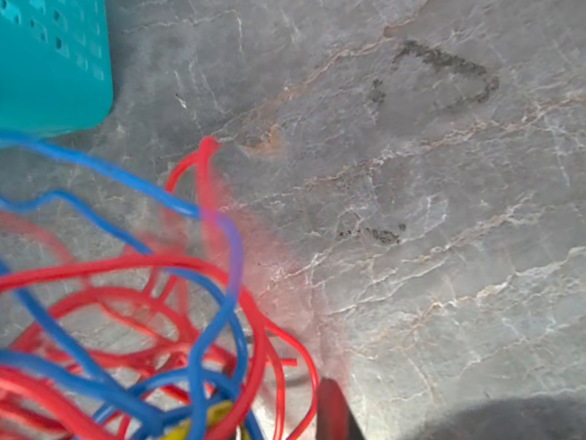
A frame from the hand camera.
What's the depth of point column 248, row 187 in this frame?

6.9 inches

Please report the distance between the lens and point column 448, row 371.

6.3 inches

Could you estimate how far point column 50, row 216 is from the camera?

8.0 inches

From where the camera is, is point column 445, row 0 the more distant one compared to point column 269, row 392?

no

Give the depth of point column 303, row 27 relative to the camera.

6.5 inches

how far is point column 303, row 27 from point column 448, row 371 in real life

5.9 inches

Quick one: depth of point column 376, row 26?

6.3 inches

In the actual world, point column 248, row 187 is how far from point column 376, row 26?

3.4 inches

